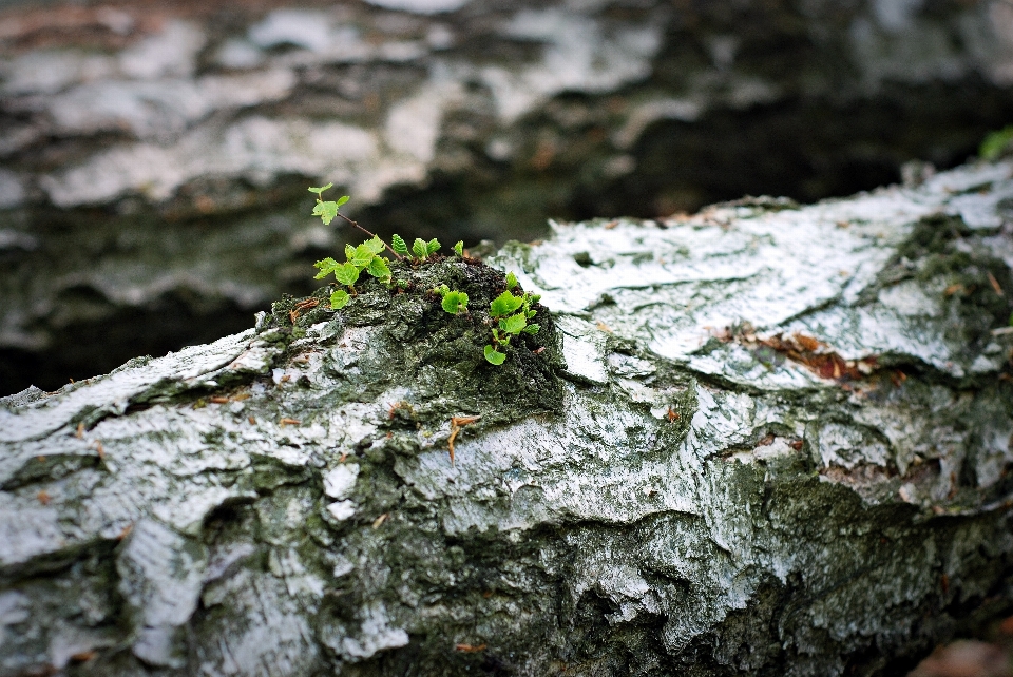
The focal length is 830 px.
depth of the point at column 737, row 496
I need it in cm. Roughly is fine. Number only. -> 30
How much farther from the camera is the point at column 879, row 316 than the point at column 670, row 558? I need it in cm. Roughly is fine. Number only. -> 8
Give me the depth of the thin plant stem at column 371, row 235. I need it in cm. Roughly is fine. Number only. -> 32
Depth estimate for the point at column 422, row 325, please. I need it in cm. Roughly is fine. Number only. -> 29
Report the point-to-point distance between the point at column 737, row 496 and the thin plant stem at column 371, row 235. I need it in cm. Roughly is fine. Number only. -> 17
